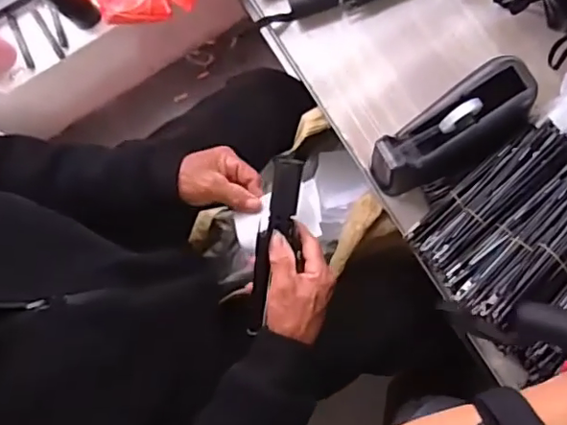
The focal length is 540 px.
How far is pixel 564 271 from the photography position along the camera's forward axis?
46.9cm

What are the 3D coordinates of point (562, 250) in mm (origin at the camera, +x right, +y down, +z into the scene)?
(260, 36, 463)

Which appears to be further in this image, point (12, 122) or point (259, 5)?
point (12, 122)

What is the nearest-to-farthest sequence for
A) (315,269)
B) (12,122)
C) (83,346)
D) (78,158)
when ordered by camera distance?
(83,346)
(315,269)
(78,158)
(12,122)

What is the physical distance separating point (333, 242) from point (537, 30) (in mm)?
398

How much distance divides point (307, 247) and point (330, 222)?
17.5cm

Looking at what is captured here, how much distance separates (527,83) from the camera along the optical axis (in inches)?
21.08

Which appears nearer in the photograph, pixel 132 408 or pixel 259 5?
pixel 132 408

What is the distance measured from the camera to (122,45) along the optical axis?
4.396 feet

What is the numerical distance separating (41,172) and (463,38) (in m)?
0.526

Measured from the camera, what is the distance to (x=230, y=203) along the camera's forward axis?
2.110 ft

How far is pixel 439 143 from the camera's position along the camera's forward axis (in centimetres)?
58.4

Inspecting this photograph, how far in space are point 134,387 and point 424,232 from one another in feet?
1.087

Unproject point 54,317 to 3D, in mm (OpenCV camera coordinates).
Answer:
(-188, 88, 515)

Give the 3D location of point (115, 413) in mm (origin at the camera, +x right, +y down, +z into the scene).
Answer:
(-146, 183, 544)

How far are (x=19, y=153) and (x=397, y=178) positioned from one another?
0.406 m

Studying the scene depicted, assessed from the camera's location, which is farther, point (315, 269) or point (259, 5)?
point (259, 5)

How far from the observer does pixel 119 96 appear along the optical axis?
1.421 metres

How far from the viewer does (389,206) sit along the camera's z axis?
0.650 m

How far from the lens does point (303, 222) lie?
0.629 metres

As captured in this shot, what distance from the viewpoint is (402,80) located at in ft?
2.284

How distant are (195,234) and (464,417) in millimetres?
500

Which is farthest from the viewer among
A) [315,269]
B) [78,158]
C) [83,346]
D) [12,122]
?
[12,122]
